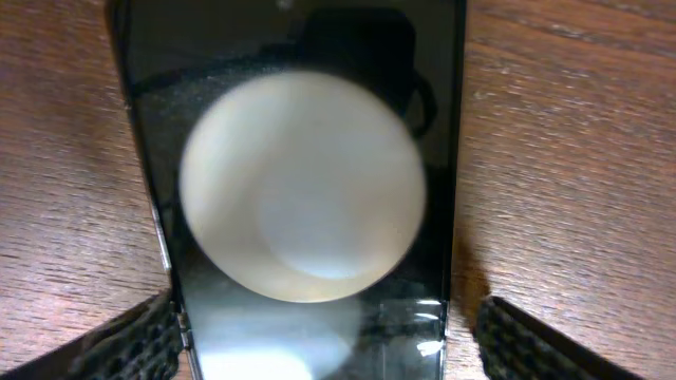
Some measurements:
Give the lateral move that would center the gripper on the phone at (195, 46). 3.1 centimetres left.
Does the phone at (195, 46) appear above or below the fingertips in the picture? Above.
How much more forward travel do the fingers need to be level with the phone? 1.3 centimetres.
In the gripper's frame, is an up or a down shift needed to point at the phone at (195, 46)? Up.
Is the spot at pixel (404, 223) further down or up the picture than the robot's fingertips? Up.
